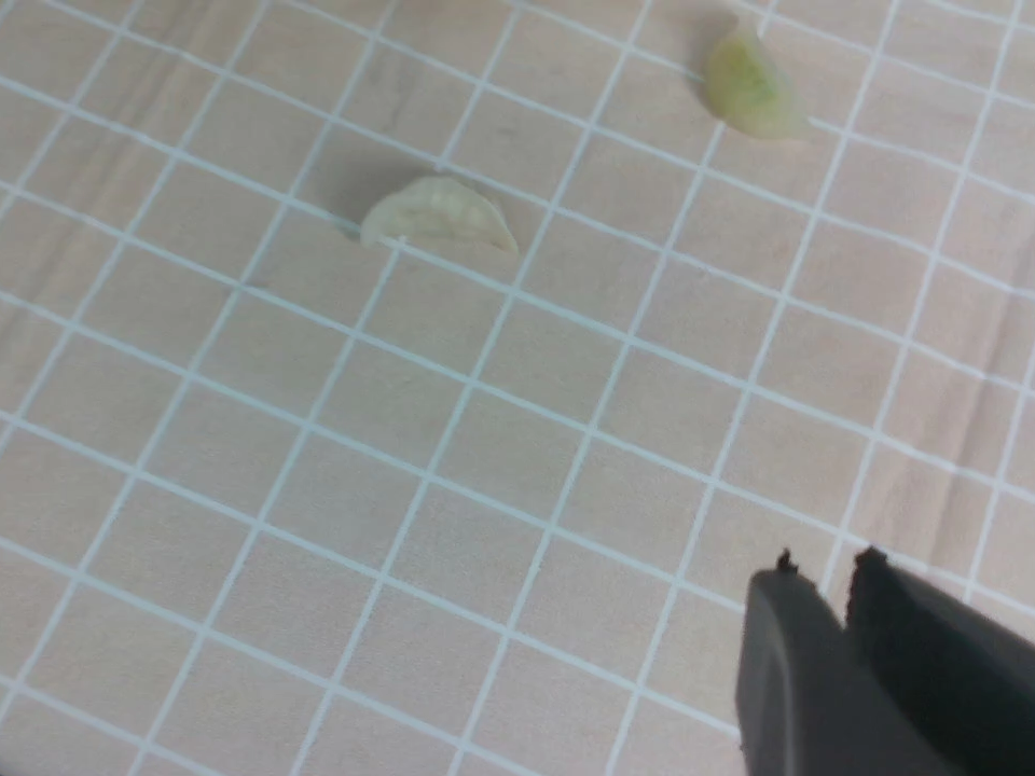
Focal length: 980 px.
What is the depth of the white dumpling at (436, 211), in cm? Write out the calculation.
Actual size ≈ 5.0 cm
Edge pixels: (371, 208), (503, 215)
Size in the image = √((503 − 371)² + (215 − 208)²) = 132 px
Depth = focal length × actual size / size in the image = 980 × 5.0 / 132 = 37.1 cm
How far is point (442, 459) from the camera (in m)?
0.364
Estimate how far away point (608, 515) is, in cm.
36.1
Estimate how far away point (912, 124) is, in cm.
41.1
